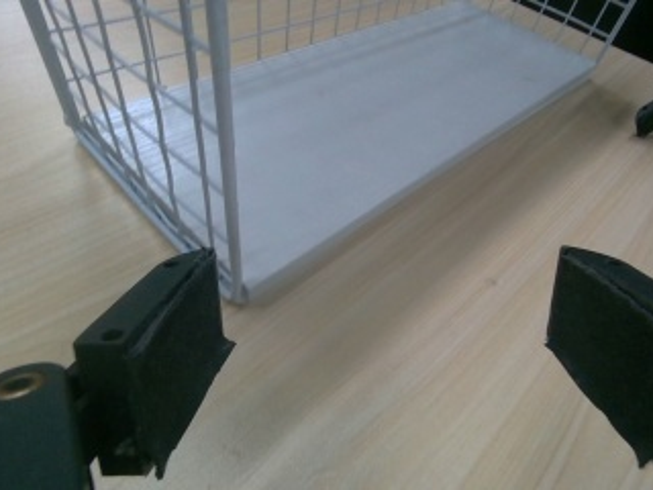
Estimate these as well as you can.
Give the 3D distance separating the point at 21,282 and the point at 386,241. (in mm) roughly 171 millimeters
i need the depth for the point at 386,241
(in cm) It's 23.7 centimeters away.
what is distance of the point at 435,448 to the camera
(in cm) Looks like 16.9 centimeters.
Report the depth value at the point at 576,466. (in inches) It's 6.7 inches away.
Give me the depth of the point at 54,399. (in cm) Its depth is about 6.0 centimeters.
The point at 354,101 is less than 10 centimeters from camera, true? no
